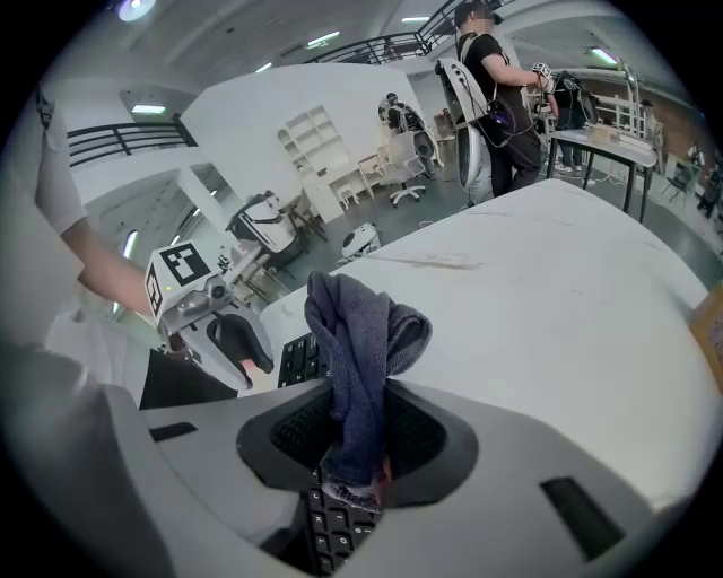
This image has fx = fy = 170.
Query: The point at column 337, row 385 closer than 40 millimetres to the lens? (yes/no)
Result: No.
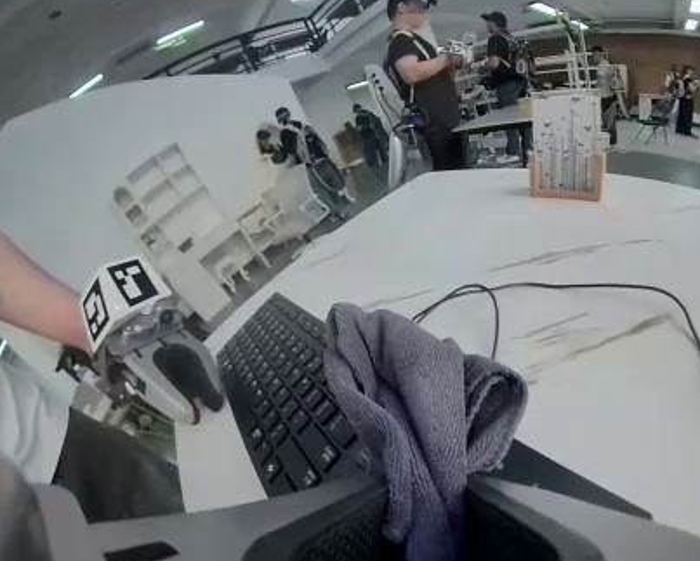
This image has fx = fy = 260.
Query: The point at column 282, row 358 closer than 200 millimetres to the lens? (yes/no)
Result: No.
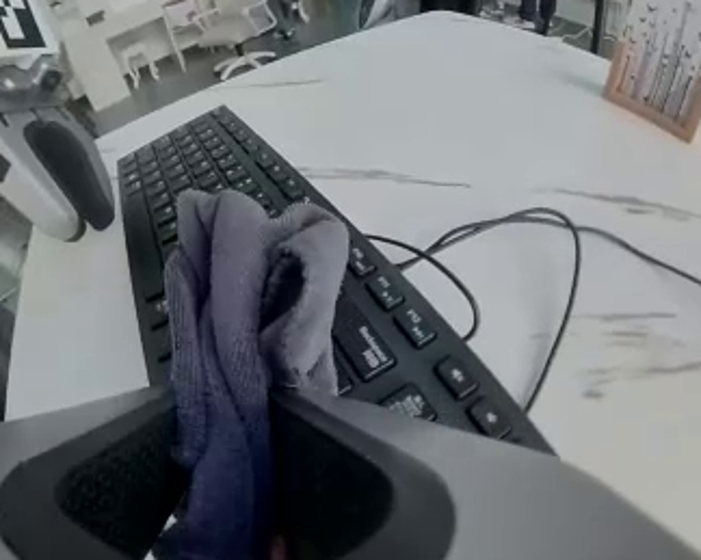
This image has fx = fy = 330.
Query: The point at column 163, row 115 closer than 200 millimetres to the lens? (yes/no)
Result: No.
